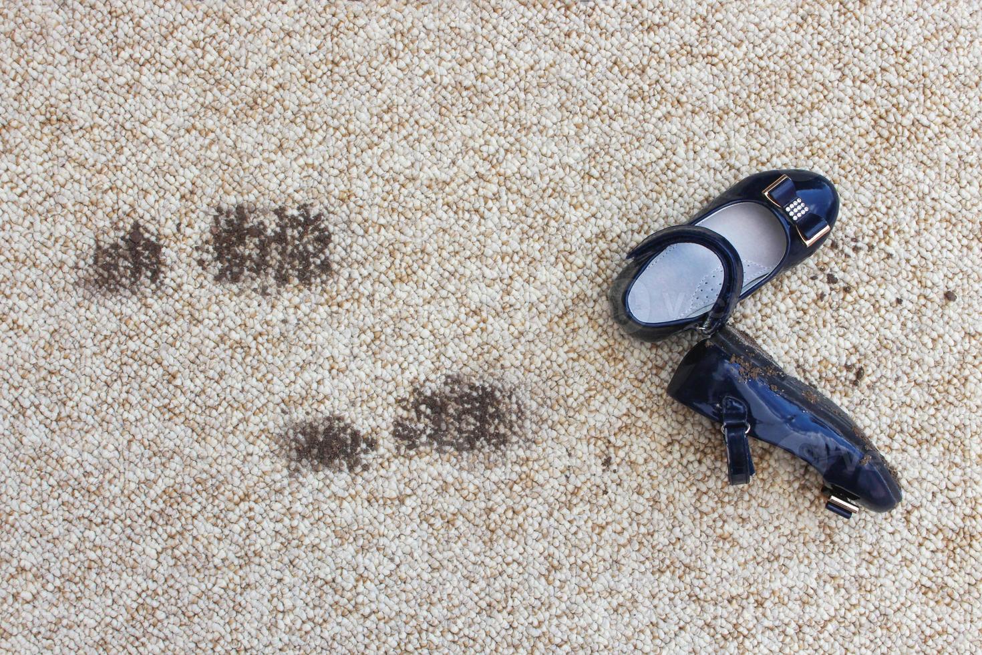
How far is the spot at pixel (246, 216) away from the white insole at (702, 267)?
33.3 centimeters
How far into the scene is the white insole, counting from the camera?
62.2 centimeters
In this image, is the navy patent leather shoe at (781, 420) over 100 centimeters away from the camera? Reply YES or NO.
NO
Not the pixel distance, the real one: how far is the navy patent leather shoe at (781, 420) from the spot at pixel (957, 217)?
21.4 centimeters
